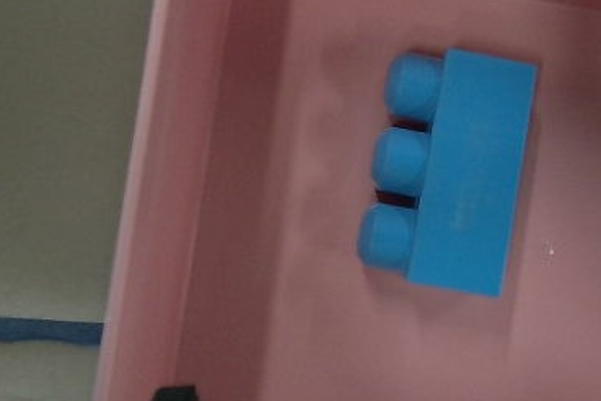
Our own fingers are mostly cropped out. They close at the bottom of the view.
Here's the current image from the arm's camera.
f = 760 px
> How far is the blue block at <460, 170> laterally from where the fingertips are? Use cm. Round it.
Right 2 cm
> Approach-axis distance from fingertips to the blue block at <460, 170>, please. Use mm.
175 mm
